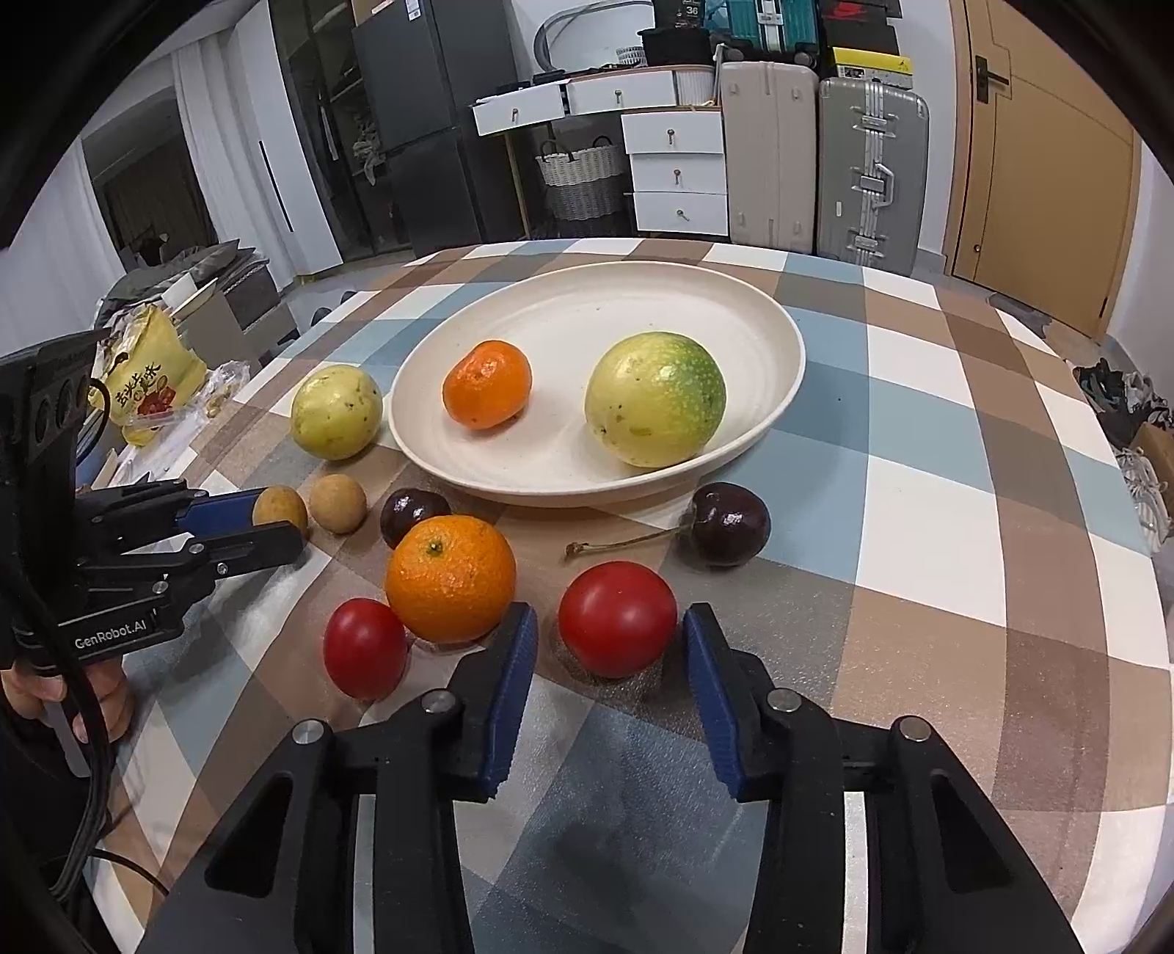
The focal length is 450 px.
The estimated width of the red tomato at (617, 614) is 3 centimeters.
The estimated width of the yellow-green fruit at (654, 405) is 5 centimeters.
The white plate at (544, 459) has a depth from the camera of 19 centimeters.
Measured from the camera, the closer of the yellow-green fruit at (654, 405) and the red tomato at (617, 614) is the red tomato.
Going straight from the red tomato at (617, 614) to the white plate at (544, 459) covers 9 centimeters.
